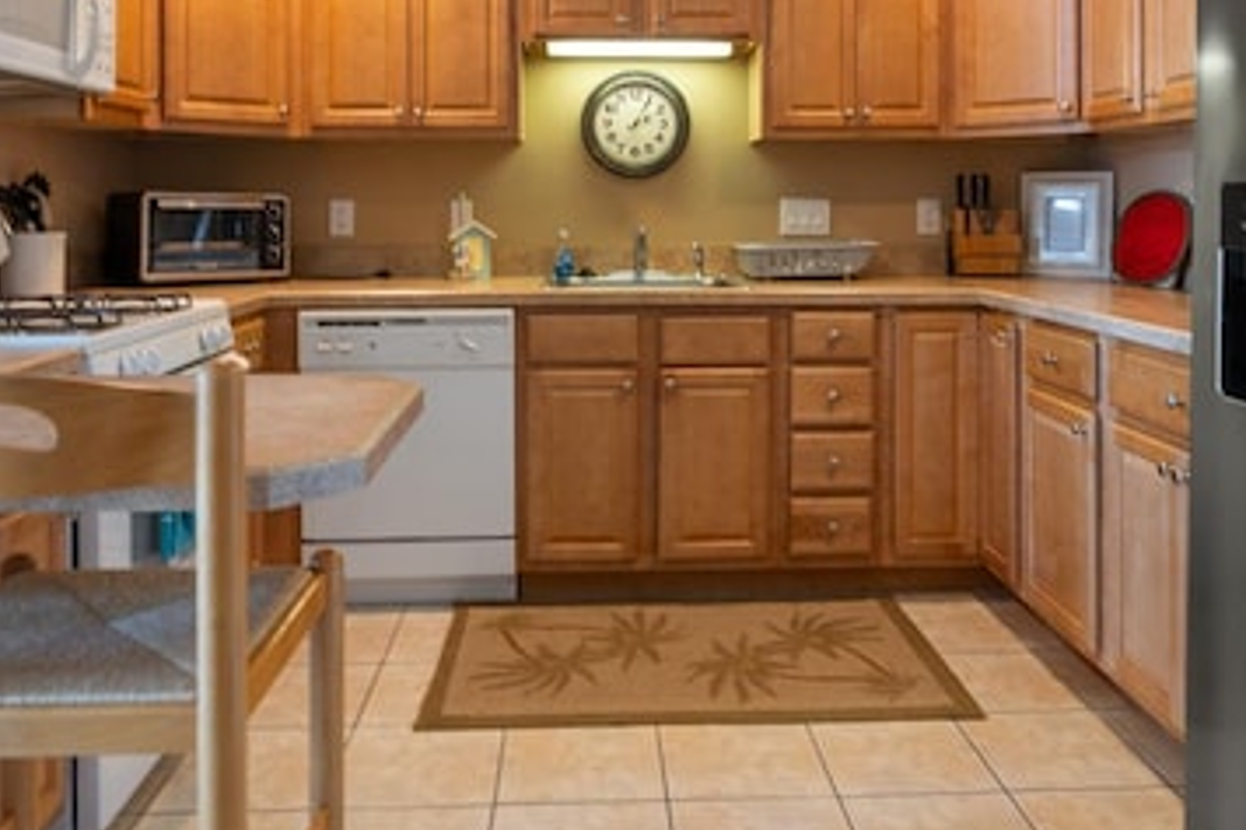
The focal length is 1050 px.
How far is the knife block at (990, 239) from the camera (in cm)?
362.5
